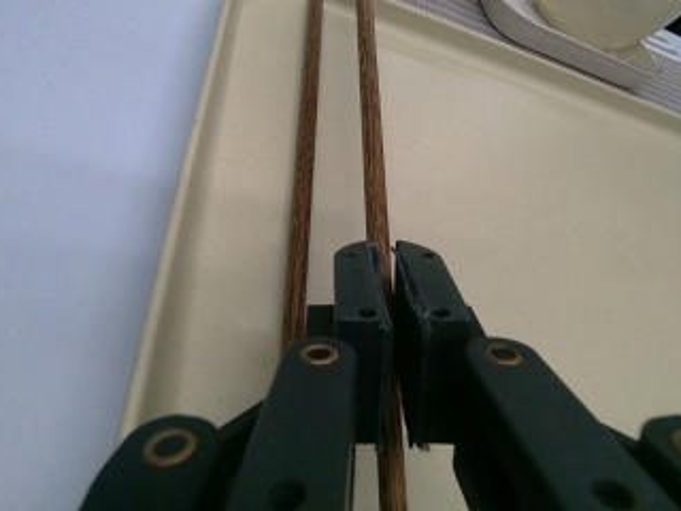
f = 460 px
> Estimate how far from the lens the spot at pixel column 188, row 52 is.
0.178 m
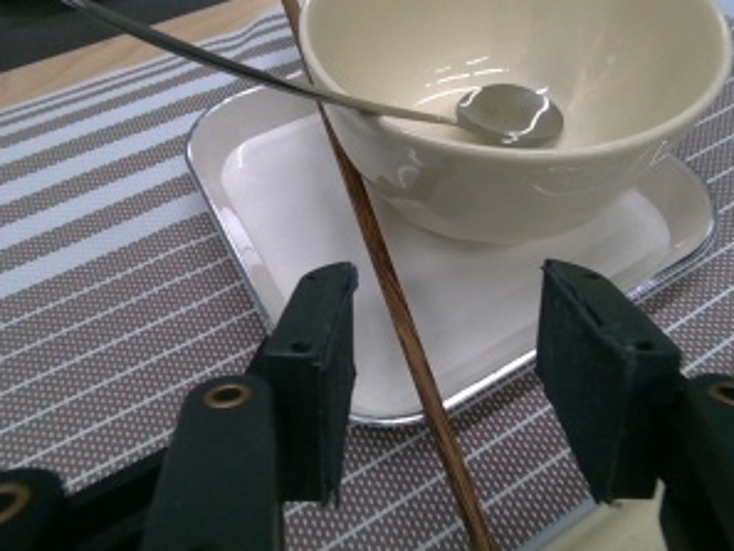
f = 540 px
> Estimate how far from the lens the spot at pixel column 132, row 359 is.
0.175 m
